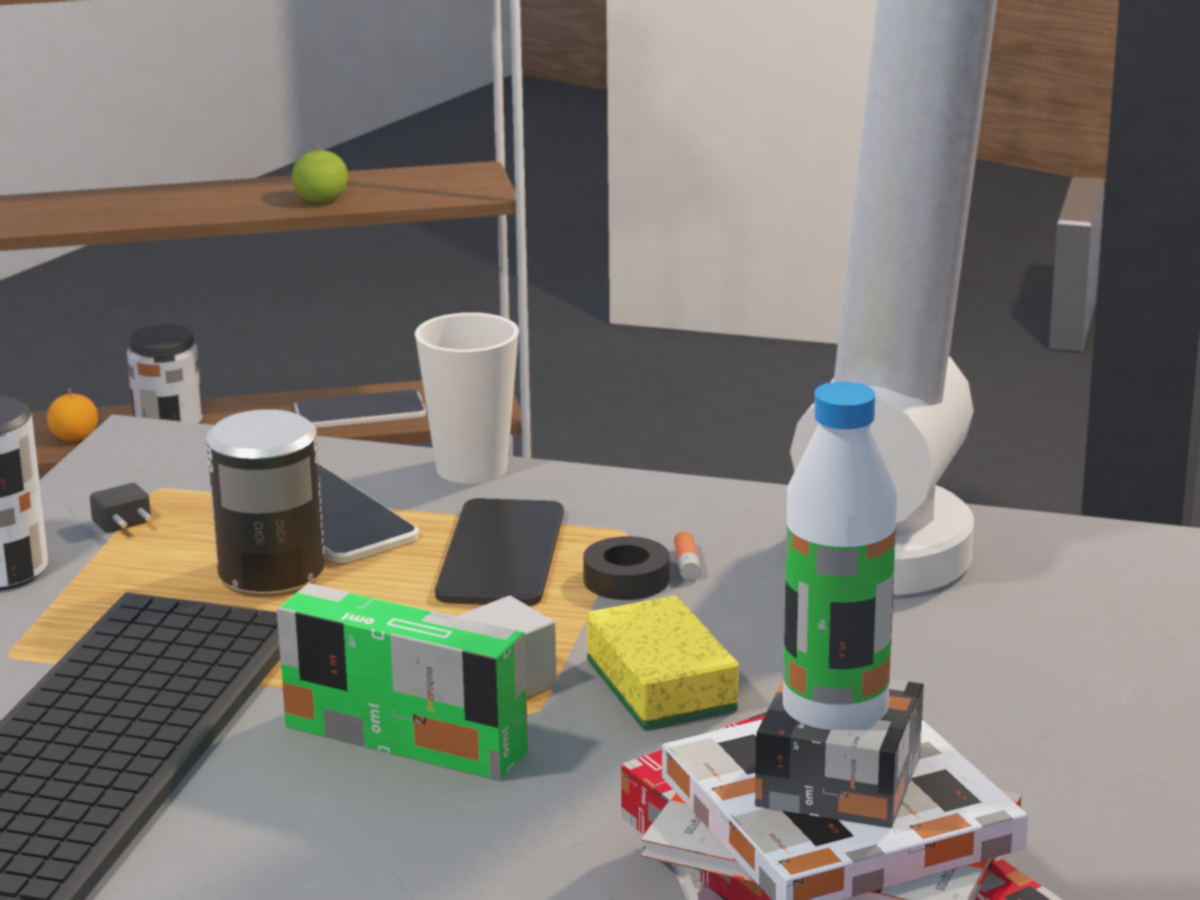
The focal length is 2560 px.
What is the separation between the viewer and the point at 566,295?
4.50m

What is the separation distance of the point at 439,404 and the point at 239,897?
1.799 ft

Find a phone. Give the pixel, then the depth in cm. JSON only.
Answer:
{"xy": [500, 551], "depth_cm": 179.0}

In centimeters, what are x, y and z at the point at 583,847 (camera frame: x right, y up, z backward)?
(-0.9, -22.8, -146.5)

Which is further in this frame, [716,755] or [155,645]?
[155,645]

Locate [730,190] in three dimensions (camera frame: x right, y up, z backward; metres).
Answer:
(0.214, 0.427, -4.207)

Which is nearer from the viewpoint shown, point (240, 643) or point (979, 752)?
point (979, 752)

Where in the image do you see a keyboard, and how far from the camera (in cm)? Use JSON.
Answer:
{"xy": [119, 734], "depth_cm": 155.4}

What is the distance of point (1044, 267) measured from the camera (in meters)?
4.59

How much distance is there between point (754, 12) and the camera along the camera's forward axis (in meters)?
4.07

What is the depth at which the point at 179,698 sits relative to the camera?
159.1 cm

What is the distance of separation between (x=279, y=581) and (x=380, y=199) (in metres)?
1.44

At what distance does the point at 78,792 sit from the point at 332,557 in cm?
34.4

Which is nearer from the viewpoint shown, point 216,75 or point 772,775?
point 772,775

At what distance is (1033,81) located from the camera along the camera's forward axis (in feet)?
16.52

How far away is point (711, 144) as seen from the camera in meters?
4.18

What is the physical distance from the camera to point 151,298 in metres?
4.50

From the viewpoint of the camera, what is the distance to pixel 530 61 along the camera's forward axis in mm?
5731

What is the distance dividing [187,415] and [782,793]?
198.8cm
